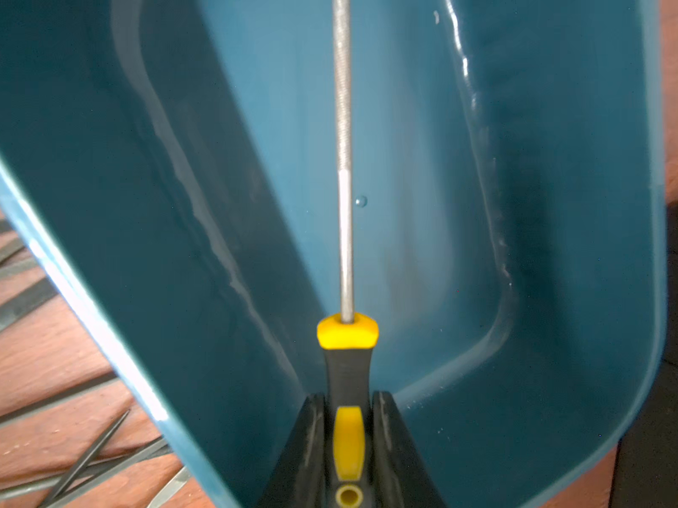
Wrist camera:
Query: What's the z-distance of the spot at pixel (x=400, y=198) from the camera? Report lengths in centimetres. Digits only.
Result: 13.3
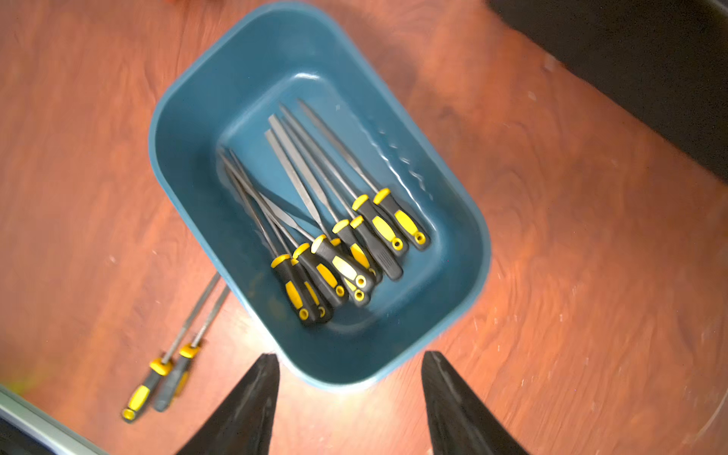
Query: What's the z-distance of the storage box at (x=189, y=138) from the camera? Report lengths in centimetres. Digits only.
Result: 22.3
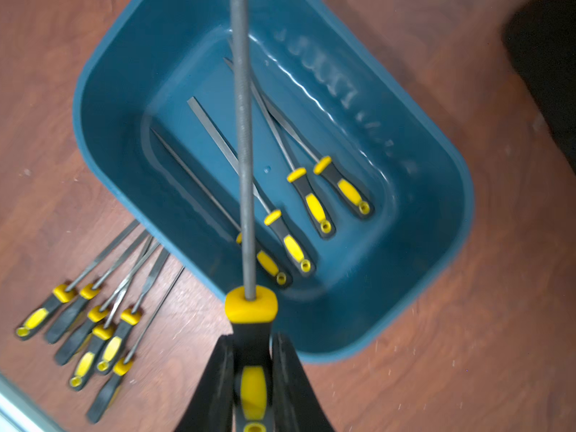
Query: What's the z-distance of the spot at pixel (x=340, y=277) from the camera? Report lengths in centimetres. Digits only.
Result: 22.2
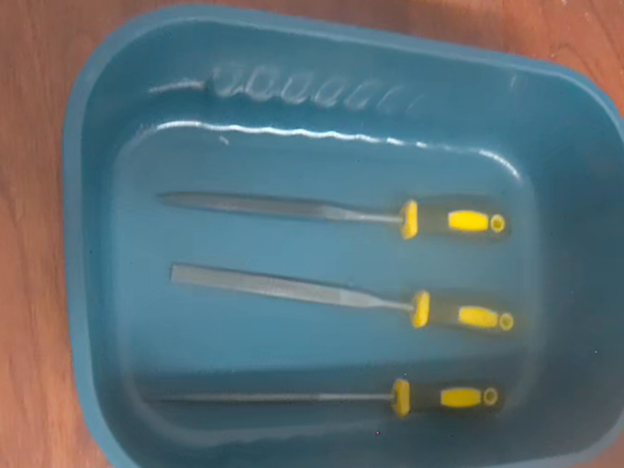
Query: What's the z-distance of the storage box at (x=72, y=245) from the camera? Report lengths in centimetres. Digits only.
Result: 20.7
